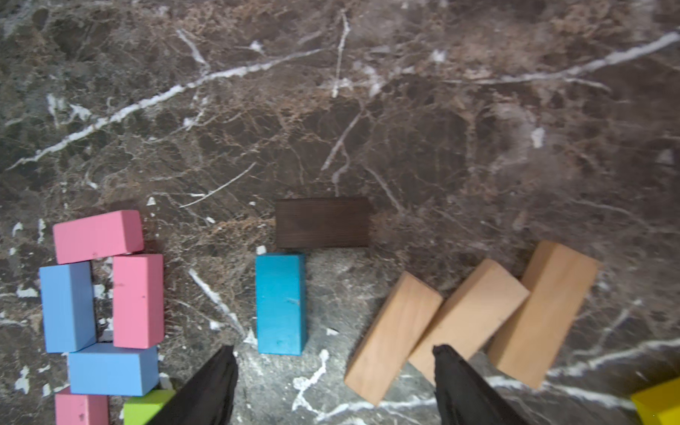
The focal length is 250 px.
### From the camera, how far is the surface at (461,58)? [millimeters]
164 mm or so.

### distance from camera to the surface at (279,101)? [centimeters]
Somewhere near 17.8 cm.

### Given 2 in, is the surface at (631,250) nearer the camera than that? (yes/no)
No.

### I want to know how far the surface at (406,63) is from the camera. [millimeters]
Roughly 168 mm from the viewpoint.

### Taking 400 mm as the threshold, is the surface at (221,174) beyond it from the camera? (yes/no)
No.

